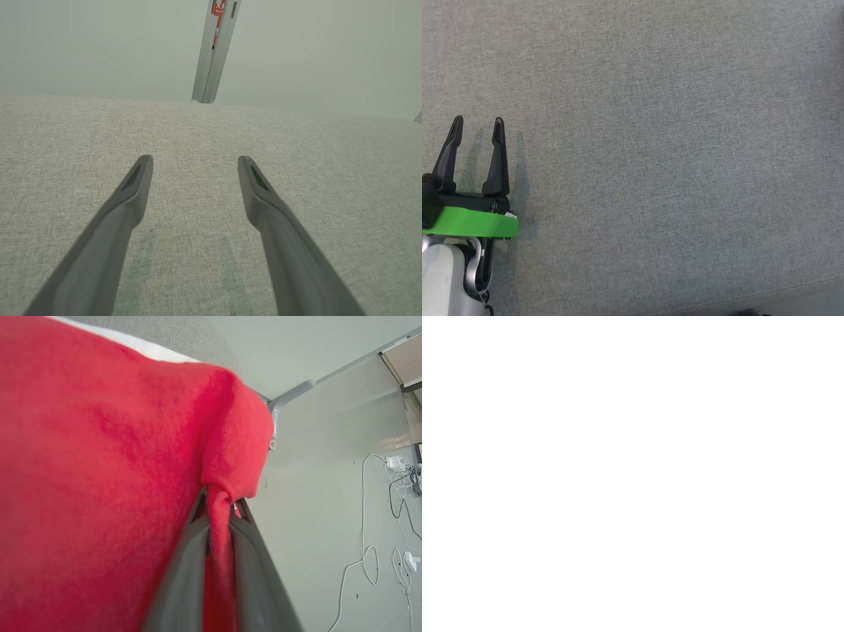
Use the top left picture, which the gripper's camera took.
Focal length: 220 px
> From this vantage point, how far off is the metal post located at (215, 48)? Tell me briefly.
56.3 centimeters, roughly.
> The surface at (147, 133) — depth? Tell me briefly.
Looks like 21.7 centimeters.
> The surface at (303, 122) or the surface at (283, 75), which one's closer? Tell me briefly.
The surface at (303, 122), by the look of it.
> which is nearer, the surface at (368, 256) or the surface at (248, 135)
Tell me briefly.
Closer: the surface at (368, 256)
